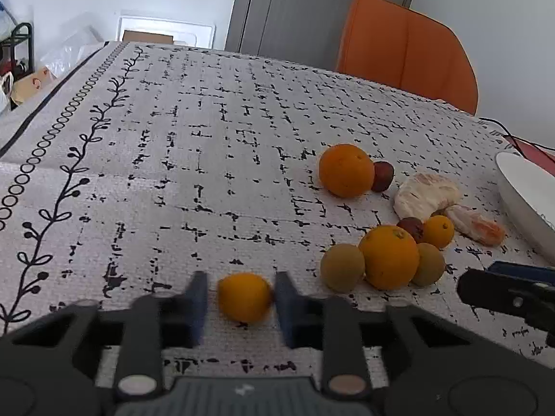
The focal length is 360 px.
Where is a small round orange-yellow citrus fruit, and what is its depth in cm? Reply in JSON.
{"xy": [244, 298], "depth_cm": 15.8}
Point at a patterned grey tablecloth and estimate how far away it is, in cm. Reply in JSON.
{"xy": [160, 173], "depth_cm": 24.0}
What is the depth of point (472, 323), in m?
0.185
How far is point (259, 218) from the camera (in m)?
0.228
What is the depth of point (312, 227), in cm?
23.2
